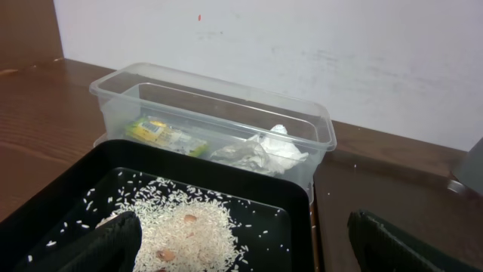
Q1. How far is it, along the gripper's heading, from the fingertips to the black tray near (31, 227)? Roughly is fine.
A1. 9 centimeters

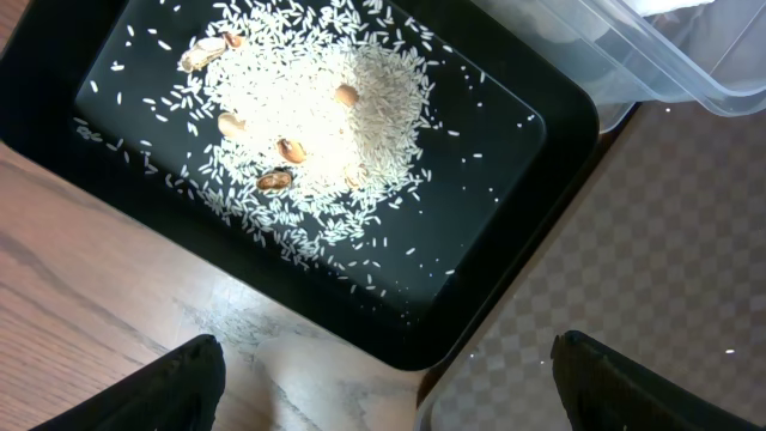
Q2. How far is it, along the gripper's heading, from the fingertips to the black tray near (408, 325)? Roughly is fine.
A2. 13 centimeters

